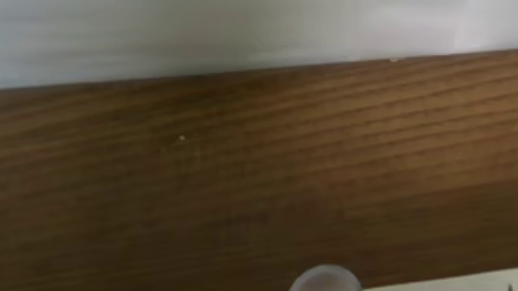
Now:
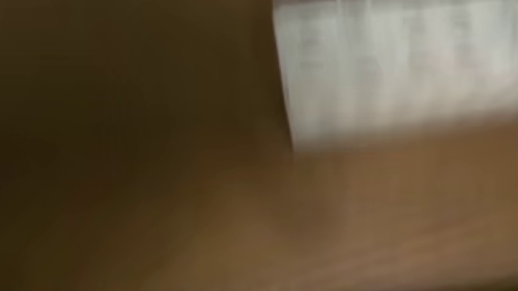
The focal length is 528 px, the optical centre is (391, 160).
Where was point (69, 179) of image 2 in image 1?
out of view
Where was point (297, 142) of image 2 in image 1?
out of view
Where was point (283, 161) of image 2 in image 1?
out of view
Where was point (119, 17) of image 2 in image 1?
out of view
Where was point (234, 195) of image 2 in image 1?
out of view
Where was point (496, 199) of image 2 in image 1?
out of view
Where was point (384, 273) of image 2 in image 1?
out of view
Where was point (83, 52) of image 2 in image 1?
out of view
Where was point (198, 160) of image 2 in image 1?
out of view
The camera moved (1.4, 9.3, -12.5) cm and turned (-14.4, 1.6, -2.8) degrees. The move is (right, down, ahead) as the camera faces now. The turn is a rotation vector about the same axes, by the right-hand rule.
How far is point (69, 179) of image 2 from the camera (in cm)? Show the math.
Match in image 1: out of view, so can't triangulate
Estimated depth: about 32.7 cm
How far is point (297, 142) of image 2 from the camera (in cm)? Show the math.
Match in image 1: out of view, so can't triangulate
Estimated depth: about 35.3 cm
